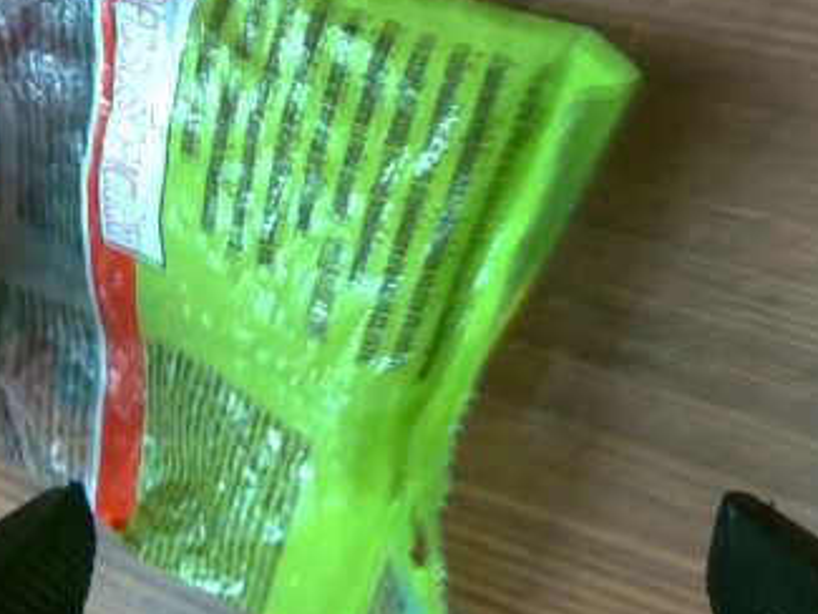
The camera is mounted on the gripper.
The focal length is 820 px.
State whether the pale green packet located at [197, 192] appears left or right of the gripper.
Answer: left
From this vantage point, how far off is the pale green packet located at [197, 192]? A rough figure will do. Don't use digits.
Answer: five inches
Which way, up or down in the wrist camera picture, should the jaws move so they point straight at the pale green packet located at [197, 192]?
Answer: up
